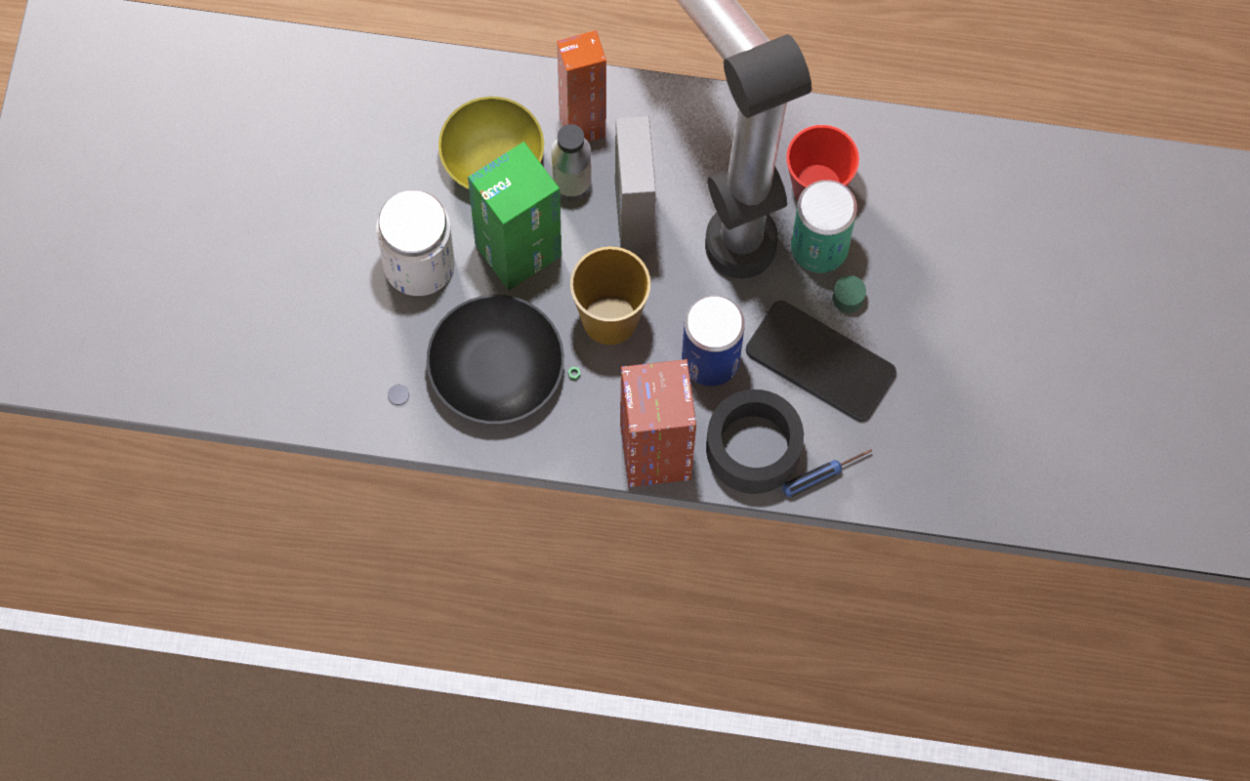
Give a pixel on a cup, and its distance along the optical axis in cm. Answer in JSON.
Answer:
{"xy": [821, 157], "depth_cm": 331.5}

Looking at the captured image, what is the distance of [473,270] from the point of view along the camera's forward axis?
3.287 meters

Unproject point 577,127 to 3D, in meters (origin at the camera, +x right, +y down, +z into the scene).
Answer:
(-0.053, -0.292, 3.203)

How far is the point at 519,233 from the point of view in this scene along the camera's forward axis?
10.325 ft

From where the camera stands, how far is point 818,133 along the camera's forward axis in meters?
3.270

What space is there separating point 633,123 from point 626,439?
347mm

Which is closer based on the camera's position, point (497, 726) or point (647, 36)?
point (497, 726)

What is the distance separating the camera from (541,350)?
3244 millimetres

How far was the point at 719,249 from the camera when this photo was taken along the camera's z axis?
3.260 meters

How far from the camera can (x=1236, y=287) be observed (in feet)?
10.787

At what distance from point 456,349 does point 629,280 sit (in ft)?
0.690

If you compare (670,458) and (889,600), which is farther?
(889,600)

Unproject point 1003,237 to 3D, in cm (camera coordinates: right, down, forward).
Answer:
(43.4, -17.5, 330.6)

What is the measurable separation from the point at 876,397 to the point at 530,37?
132.3cm

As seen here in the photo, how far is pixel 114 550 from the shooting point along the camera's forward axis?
408.9 cm

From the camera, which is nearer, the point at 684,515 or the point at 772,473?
the point at 772,473

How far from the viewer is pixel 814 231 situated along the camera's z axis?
317.8 centimetres

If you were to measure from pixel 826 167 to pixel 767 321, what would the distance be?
0.205 meters

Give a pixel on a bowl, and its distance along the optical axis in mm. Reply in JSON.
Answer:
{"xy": [495, 358], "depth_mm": 3247}
